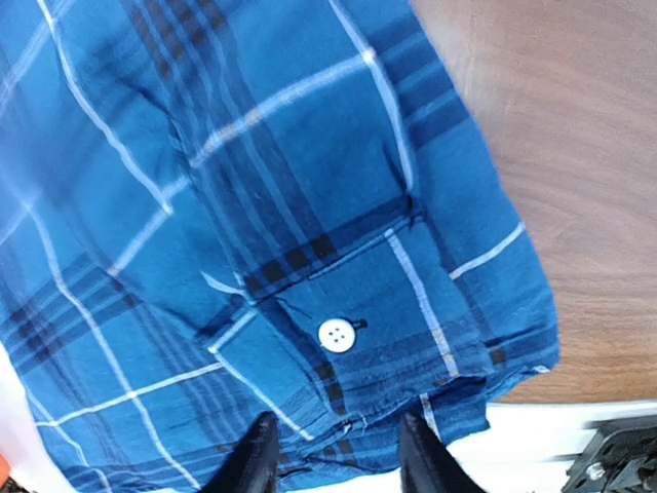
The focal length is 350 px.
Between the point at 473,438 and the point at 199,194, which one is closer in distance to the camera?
the point at 199,194

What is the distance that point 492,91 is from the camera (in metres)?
0.106

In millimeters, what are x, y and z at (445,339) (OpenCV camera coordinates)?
(41, 35, 122)

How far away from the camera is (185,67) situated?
0.105 m

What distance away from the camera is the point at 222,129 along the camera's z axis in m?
0.110

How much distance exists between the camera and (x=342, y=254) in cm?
12.1

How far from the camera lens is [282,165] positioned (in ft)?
0.369

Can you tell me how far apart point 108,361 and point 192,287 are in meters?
0.088

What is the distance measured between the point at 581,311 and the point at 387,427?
0.098m

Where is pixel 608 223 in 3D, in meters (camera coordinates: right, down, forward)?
(0.112, -0.009, 0.112)

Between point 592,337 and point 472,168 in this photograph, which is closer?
point 472,168

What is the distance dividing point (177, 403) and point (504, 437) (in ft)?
0.575

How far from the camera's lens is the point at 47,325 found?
0.527 ft

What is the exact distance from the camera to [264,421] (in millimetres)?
84

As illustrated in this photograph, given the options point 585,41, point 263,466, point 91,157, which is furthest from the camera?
point 91,157

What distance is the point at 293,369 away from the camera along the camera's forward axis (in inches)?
5.25

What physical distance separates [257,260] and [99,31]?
0.120 meters

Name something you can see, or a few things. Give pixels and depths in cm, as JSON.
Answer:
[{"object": "white button", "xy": [336, 335], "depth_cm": 12.9}, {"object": "white rail", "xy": [574, 424], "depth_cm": 14.4}]
